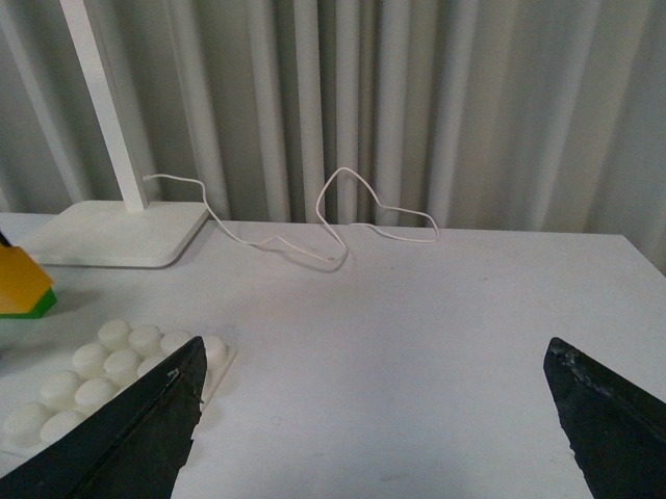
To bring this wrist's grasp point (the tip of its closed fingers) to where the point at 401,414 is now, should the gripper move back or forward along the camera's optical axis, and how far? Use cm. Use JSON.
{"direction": "forward", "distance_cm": 21.4}

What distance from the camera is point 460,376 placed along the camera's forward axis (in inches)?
13.54

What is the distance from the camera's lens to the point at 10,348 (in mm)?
379

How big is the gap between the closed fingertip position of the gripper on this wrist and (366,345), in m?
0.285

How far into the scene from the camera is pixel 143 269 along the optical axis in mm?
490

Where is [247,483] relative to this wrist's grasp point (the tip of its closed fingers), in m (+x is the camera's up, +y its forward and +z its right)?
(-0.128, 0.170, -0.064)

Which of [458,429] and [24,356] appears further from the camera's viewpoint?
[24,356]

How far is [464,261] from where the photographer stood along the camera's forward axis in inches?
19.54

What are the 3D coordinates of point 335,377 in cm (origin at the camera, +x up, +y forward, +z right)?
(-10.3, 34.6, 0.2)

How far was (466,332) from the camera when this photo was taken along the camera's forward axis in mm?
390

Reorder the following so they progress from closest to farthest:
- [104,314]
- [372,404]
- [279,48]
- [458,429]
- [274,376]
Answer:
1. [458,429]
2. [372,404]
3. [274,376]
4. [104,314]
5. [279,48]

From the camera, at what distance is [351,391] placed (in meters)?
0.334

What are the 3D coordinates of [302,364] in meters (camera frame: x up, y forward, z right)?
(-0.095, 0.359, -0.027)

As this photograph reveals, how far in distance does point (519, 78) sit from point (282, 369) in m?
0.455

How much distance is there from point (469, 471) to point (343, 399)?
10.2 centimetres

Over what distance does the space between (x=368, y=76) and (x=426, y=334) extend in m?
0.326

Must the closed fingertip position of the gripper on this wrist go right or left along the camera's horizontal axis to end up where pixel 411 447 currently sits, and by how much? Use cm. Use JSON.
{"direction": "right", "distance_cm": 4.7}

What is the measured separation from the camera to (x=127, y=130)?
1.775 feet

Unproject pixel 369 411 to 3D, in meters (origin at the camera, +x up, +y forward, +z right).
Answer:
(-0.121, 0.318, 0.028)

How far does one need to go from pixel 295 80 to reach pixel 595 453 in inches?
21.10

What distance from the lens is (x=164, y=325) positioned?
404 millimetres

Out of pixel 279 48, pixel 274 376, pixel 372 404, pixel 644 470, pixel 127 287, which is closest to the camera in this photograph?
pixel 644 470

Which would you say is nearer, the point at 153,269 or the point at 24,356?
the point at 24,356

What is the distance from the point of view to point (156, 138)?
1.966 feet

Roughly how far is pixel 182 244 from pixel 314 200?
0.187m

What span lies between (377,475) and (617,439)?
228 millimetres

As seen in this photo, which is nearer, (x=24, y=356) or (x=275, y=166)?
(x=24, y=356)
